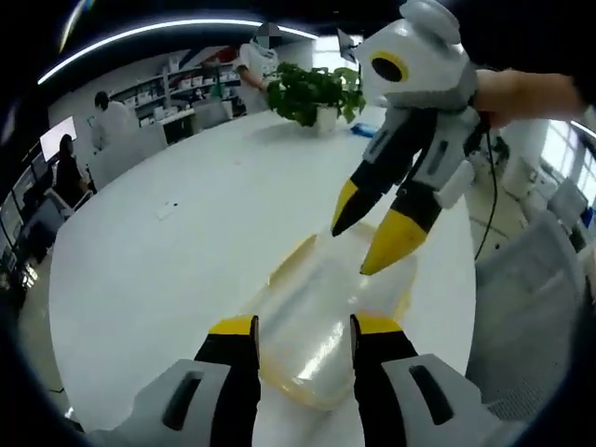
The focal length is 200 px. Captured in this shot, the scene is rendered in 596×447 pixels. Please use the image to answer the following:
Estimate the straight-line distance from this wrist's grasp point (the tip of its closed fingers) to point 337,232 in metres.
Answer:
0.074

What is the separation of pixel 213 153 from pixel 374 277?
0.628 m

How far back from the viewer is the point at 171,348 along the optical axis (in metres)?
0.159

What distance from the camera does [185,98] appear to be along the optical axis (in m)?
3.316

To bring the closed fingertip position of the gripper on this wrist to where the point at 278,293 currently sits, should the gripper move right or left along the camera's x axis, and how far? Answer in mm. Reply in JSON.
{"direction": "left", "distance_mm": 28}

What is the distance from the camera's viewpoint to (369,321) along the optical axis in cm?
9.0

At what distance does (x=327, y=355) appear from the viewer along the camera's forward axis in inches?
6.73

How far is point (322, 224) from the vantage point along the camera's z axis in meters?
0.320

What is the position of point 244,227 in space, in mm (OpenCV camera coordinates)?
(-99, 7, 317)

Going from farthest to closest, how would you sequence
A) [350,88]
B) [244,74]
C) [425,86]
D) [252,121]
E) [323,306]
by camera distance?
[244,74] → [252,121] → [350,88] → [323,306] → [425,86]

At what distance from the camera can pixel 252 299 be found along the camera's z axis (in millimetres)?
221

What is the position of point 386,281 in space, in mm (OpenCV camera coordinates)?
(109, 76, 237)

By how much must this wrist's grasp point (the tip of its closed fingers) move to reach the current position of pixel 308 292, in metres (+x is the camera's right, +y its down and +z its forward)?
(0.008, 0.033, 0.105)

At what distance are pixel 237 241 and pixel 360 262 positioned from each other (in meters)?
0.187

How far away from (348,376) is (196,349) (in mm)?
168

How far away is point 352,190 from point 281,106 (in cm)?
65.3

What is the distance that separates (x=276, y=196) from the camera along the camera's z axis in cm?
38.2

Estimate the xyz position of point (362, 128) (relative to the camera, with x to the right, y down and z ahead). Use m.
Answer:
(0.233, -0.378, 0.701)

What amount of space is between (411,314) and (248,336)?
208 millimetres

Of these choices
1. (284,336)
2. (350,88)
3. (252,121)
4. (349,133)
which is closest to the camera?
(284,336)

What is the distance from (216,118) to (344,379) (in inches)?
100.99

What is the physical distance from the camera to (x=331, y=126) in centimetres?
64.4

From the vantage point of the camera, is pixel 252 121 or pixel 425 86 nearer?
pixel 425 86

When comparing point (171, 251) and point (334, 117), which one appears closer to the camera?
point (171, 251)

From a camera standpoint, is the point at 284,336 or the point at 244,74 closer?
the point at 284,336

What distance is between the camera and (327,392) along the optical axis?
139mm

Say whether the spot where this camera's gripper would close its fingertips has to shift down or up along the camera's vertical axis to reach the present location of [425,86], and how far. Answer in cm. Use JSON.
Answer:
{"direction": "up", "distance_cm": 13.6}
